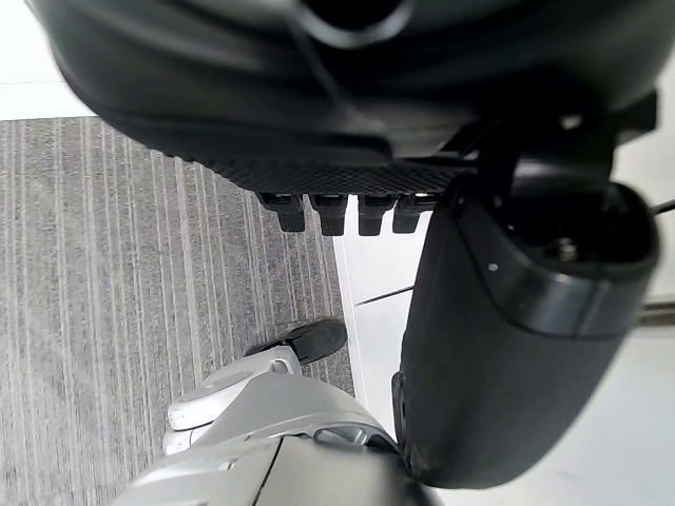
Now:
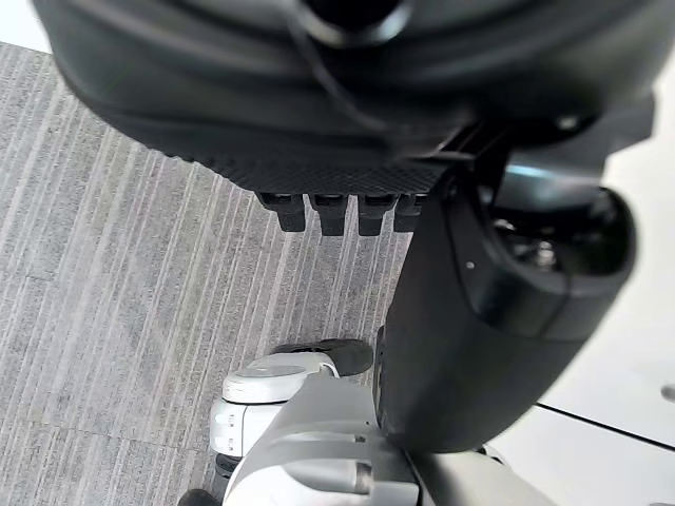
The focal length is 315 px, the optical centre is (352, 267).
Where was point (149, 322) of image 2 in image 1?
[68, 367]
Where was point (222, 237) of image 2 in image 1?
[113, 256]
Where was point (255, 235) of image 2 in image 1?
[149, 242]
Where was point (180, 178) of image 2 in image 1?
[46, 211]
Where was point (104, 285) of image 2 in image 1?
[7, 346]
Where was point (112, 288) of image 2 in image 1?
[16, 347]
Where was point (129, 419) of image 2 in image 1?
[85, 468]
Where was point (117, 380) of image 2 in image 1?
[57, 435]
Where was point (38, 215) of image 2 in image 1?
out of view
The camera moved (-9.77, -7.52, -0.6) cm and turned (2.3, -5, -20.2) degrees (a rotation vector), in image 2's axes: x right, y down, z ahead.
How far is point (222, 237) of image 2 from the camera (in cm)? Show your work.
In image 1: (113, 256)
Lens distortion: small
Without the rotation = (113, 256) rotated by (-2.3, 5, 20.2) degrees = (169, 197)
Shift in x = 169 - 222 = -53 px
Pixels from centre = 169 - 352 = -183 px
Depth = (focal length * move right - pixels from centre * move ahead) / shift = (315 * (-9.77) - (-183) * (-0.6)) / (-53) = (-3077.55 - 109.8) / (-53) = -3187.35 / (-53) = 60.1 cm
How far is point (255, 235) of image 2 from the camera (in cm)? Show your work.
In image 1: (149, 242)
Lens distortion: small
Without the rotation = (149, 242) rotated by (-2.3, 5, 20.2) degrees = (204, 195)
Shift in x = 204 - 255 = -51 px
Pixels from centre = 204 - 352 = -148 px
Depth = (focal length * move right - pixels from centre * move ahead) / shift = (315 * (-9.77) - (-148) * (-0.6)) / (-51) = (-3077.55 - 88.8) / (-51) = -3166.35 / (-51) = 62.1 cm
